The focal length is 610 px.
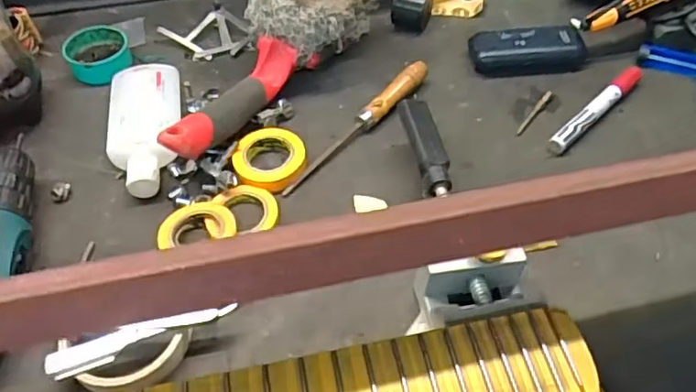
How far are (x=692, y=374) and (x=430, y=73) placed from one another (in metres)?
0.342

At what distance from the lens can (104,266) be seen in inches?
12.23

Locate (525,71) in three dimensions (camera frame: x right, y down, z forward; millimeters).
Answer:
(172, -120, 589)

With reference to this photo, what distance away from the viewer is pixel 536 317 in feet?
1.190

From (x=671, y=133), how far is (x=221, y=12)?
45.8 cm

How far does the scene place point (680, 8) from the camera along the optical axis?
0.588 meters

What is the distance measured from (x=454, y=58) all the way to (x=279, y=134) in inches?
8.06

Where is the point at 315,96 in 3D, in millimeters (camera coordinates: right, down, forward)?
(-31, -94, 576)

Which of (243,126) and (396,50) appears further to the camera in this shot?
(396,50)

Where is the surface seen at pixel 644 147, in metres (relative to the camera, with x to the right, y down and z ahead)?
(0.253, -0.041, 0.519)

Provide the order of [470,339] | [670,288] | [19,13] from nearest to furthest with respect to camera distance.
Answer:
[470,339] → [670,288] → [19,13]

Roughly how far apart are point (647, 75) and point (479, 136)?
0.185 meters

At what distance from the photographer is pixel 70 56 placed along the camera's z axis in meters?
0.604

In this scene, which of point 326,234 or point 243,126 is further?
point 243,126

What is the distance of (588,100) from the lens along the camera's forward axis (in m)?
0.562

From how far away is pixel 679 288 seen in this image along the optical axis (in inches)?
17.46

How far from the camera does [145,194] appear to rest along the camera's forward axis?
0.498 meters

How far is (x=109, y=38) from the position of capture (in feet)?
2.075

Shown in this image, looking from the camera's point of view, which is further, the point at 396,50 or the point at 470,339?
the point at 396,50

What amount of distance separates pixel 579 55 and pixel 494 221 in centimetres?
34.7

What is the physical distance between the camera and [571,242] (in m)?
0.465

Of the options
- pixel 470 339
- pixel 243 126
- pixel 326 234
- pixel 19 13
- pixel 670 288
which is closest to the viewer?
pixel 326 234

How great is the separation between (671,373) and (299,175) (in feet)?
1.017
